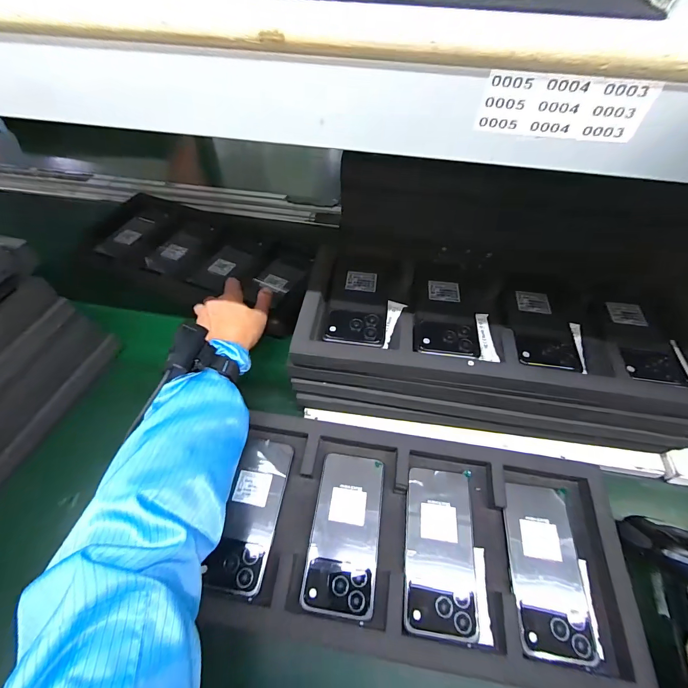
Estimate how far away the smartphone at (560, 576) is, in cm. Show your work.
Opposite edges: (530, 485), (566, 663)
True span across the line of sight ≈ 19.6 cm
Span in the image = √((566 − 530)² + (663 − 485)²) = 182 px
Focal length ≈ 340 px
Distance = focal length × true span / span in the image = 340 × 19.6 / 182 = 36.6 cm
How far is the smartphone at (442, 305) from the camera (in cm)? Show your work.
Opposite edges: (446, 265), (446, 355)
True span across the line of sight ≈ 11.3 cm
Span in the image = 355 − 265 = 90 px
Distance = focal length × true span / span in the image = 340 × 11.3 / 90 = 42.7 cm
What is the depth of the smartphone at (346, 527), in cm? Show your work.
Opposite edges: (360, 457), (334, 616)
True span across the line of sight ≈ 18.2 cm
Span in the image = √((360 − 334)² + (616 − 457)²) = 161 px
Distance = focal length × true span / span in the image = 340 × 18.2 / 161 = 38.4 cm
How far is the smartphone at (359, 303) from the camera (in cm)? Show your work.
Opposite edges: (356, 258), (356, 344)
True span across the line of sight ≈ 11.0 cm
Span in the image = 344 − 258 = 86 px
Distance = focal length × true span / span in the image = 340 × 11.0 / 86 = 43.5 cm
